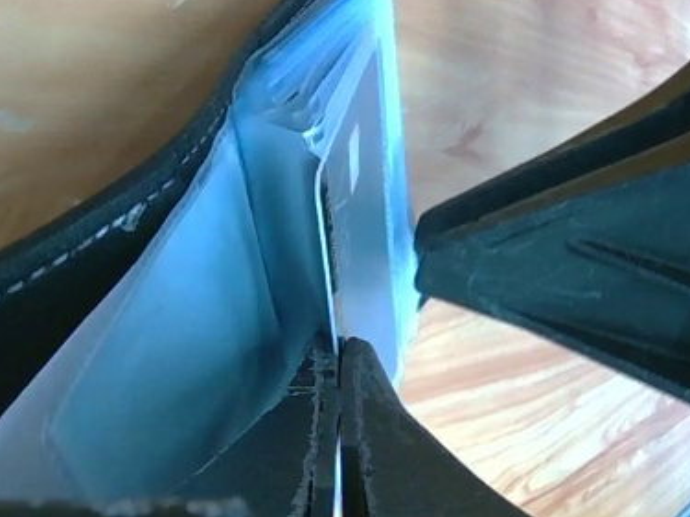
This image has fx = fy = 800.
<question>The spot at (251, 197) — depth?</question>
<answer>About 132 millimetres.</answer>
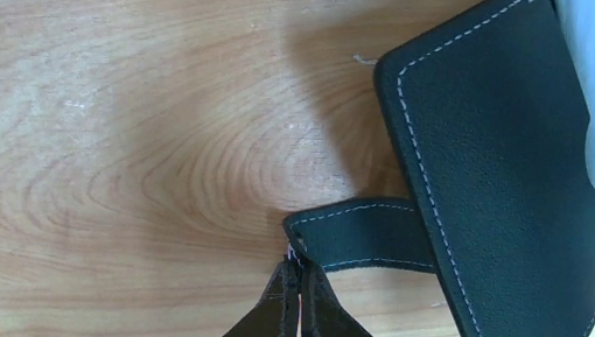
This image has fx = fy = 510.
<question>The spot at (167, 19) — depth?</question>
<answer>About 125 millimetres.</answer>
